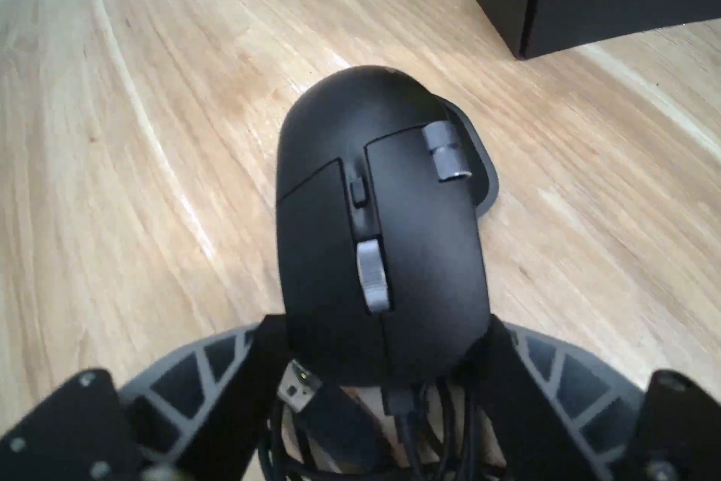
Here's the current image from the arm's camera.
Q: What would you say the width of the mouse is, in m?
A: About 0.057 m.
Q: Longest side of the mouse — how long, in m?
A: around 0.094 m
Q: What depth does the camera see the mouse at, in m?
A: I'd estimate 0.093 m.
